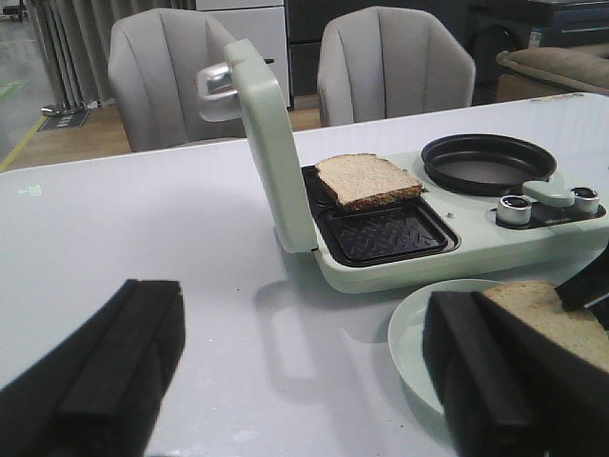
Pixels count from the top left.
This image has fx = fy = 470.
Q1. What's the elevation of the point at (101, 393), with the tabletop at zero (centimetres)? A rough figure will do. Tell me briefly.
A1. The point at (101, 393) is 27 centimetres above the tabletop.

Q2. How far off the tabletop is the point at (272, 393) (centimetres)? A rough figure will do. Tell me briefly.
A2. Measured up from the tabletop, the point at (272, 393) is at 0 centimetres.

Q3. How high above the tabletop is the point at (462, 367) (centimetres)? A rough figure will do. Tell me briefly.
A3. Relative to the tabletop, the height of the point at (462, 367) is 26 centimetres.

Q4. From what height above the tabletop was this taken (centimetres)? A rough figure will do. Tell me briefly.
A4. The lens's height over the tabletop is 33 centimetres.

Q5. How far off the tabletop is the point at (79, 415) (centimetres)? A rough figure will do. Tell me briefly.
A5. Relative to the tabletop, the height of the point at (79, 415) is 27 centimetres.

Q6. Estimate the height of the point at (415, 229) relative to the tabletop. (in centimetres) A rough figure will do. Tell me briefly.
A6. The point at (415, 229) is 5 centimetres above the tabletop.

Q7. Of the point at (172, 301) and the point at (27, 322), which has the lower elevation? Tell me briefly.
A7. Of the point at (172, 301) and the point at (27, 322), the point at (27, 322) is lower.

